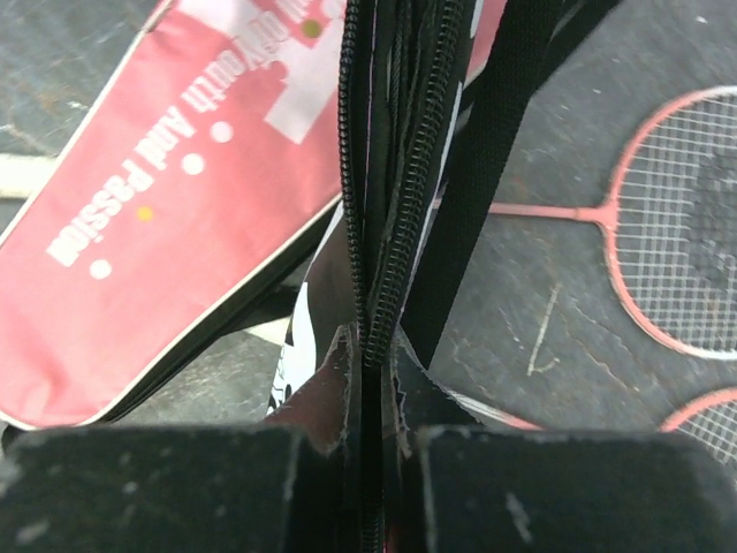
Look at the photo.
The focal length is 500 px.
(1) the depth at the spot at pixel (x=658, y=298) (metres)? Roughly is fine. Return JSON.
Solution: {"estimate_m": 0.36}
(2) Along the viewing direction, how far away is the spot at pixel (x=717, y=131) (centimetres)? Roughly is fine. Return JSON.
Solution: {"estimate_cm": 35}
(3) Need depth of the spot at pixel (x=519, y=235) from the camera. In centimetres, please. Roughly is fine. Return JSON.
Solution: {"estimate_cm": 35}
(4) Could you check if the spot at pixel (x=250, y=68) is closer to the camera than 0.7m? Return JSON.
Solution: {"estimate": true}
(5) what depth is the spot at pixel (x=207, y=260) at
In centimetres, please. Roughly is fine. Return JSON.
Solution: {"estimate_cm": 29}
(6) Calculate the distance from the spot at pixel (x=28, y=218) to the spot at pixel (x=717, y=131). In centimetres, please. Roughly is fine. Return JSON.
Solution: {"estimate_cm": 45}
